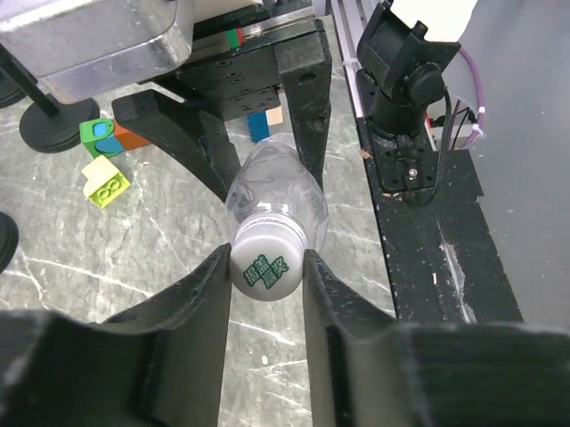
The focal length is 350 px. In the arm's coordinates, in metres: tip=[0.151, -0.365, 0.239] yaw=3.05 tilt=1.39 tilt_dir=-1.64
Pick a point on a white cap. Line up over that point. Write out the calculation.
White cap: at (270, 245)
Spot straight below the gripper: (270, 257)
Error right in the picture ≈ 0.003 m
Error up in the picture ≈ -0.003 m
Picture right, in the arm's axes = (cos(yaw), sin(yaw)) = (cos(3.05), sin(3.05)) = (-0.996, 0.091)
Picture up, in the arm's axes = (-sin(yaw), cos(yaw)) = (-0.091, -0.996)
Move = error right * picture right + error up * picture up = 0.003 * (-0.996, 0.091) + (-0.003) * (-0.091, -0.996) = (-0.003, 0.003) m
Target = tip + move = (0.151, -0.365) + (-0.003, 0.003) = (0.148, -0.362) m
Distance to move = sqrt((-0.003)^2 + 0.003^2) = 0.004 m
Already lined up (within 0.02 m)? 0.004 < 0.02, so yes
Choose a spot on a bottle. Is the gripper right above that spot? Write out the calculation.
Bottle: at (276, 204)
Spot straight below the gripper: (270, 257)
Error right in the picture ≈ 0.003 m
Error up in the picture ≈ 0.024 m
Picture right, in the arm's axes = (cos(yaw), sin(yaw)) = (cos(3.05), sin(3.05)) = (-0.996, 0.091)
Picture up, in the arm's axes = (-sin(yaw), cos(yaw)) = (-0.091, -0.996)
Move = error right * picture right + error up * picture up = 0.003 * (-0.996, 0.091) + 0.024 * (-0.091, -0.996) = (-0.005, -0.024) m
Target = tip + move = (0.151, -0.365) + (-0.005, -0.024) = (0.146, -0.389) m
Distance to move = sqrt((-0.005)^2 + (-0.024)^2) = 0.025 m
Lined up (within 0.02 m)? 0.025 >= 0.02, so no
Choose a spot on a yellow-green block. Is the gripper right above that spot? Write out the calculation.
Yellow-green block: at (108, 182)
Spot straight below the gripper: (270, 257)
Error right in the picture ≈ -0.229 m
Error up in the picture ≈ 0.178 m
Picture right, in the arm's axes = (cos(yaw), sin(yaw)) = (cos(3.05), sin(3.05)) = (-0.996, 0.091)
Picture up, in the arm's axes = (-sin(yaw), cos(yaw)) = (-0.091, -0.996)
Move = error right * picture right + error up * picture up = -0.229 * (-0.996, 0.091) + 0.178 * (-0.091, -0.996) = (0.212, -0.198) m
Target = tip + move = (0.151, -0.365) + (0.212, -0.198) = (0.363, -0.563) m
Distance to move = sqrt(0.212^2 + (-0.198)^2) = 0.290 m
Lined up (within 0.02 m)? 0.290 >= 0.02, so no
